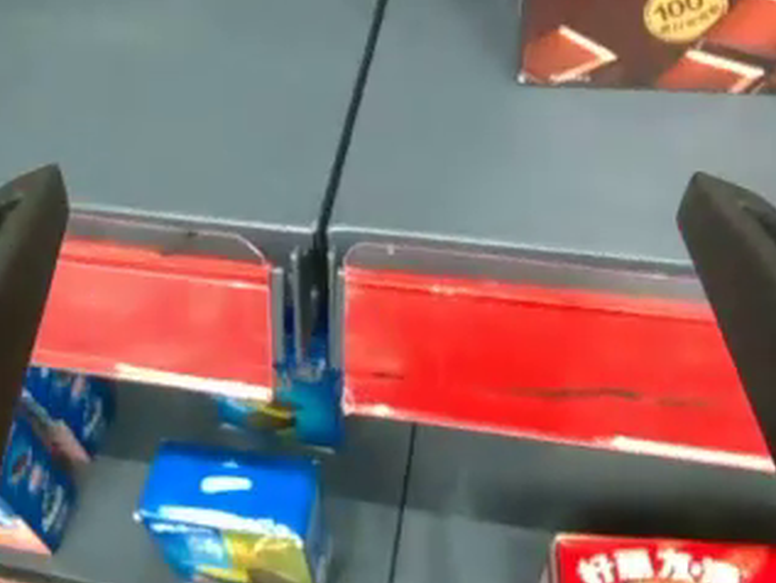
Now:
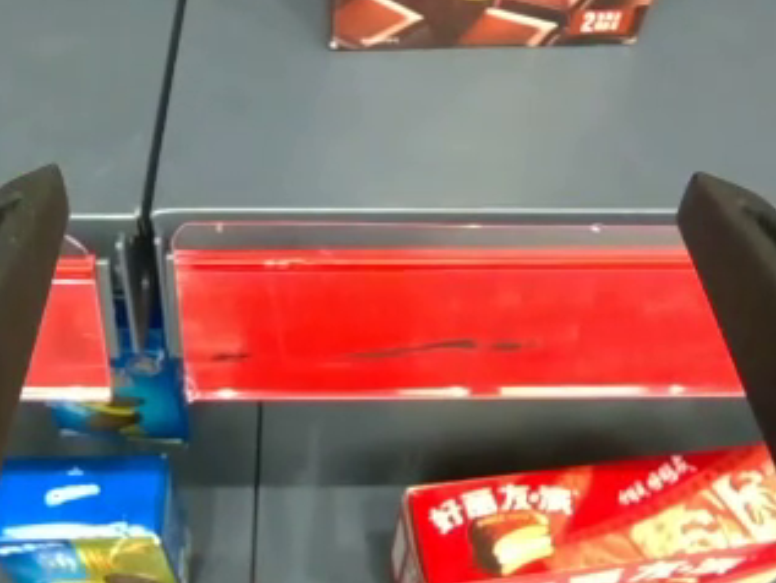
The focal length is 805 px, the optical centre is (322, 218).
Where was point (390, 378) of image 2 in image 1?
[548, 419]
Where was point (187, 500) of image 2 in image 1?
[332, 509]
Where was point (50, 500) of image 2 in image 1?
[205, 487]
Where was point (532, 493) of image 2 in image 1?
[694, 564]
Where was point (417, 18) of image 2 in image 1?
[611, 57]
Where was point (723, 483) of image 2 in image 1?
out of view
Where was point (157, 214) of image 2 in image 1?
[333, 230]
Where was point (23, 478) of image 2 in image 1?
[182, 462]
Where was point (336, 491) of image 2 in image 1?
[483, 525]
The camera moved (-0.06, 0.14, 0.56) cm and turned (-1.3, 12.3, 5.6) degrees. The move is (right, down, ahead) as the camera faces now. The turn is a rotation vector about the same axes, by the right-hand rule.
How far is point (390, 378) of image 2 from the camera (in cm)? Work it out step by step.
In image 1: (548, 419)
Lens distortion: small
Without the rotation = (548, 419) rotated by (1.3, -12.3, -5.6) degrees = (386, 379)
Parallax in x = 386 - 390 = -4 px, too small to triangulate
Depth ≈ 20.4 cm
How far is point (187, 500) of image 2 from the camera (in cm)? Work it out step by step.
In image 1: (332, 509)
Lens distortion: small
Without the rotation = (332, 509) rotated by (1.3, -12.3, -5.6) degrees = (186, 499)
Parallax in x = 186 - 187 = -1 px, too small to triangulate
Depth ≈ 56.6 cm
